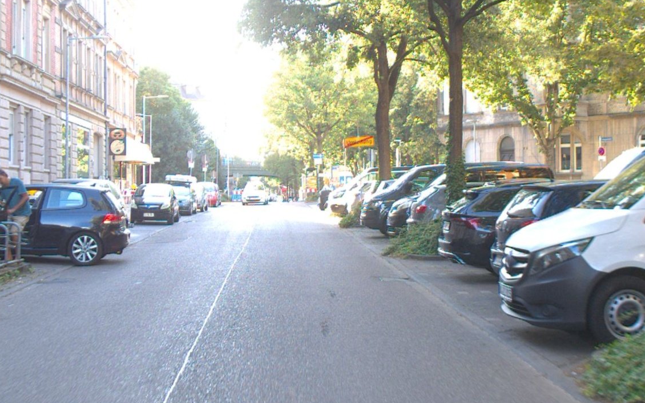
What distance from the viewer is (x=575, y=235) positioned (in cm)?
839

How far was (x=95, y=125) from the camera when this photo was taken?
152ft

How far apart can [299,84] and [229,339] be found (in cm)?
6215

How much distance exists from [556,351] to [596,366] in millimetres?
1068

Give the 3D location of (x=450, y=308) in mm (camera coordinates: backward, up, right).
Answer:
(-11500, -1262, 1583)

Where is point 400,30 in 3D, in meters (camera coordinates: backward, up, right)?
(-29.20, 5.18, 2.48)

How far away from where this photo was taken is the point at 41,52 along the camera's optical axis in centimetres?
3501

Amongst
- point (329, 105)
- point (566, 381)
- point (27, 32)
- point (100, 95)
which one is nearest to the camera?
point (566, 381)

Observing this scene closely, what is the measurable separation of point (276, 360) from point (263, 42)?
78.5 feet

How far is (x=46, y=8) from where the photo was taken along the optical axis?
36.5 meters

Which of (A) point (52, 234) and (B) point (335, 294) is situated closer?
(B) point (335, 294)

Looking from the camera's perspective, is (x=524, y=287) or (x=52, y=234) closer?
(x=524, y=287)

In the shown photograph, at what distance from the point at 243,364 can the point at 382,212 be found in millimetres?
17969

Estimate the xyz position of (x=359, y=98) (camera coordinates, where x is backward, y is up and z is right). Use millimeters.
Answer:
(-69482, 7410, 2790)

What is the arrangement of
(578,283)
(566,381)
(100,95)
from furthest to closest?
(100,95) → (578,283) → (566,381)

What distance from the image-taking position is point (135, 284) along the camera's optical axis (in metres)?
13.9

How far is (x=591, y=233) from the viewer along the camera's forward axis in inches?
328

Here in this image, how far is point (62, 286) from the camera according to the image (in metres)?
13.9

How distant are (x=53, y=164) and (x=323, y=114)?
35.2 metres

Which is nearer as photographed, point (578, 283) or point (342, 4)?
point (578, 283)

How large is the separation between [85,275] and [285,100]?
56.1 m

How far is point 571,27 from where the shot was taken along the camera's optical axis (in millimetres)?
41181

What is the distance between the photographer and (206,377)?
7.21 metres
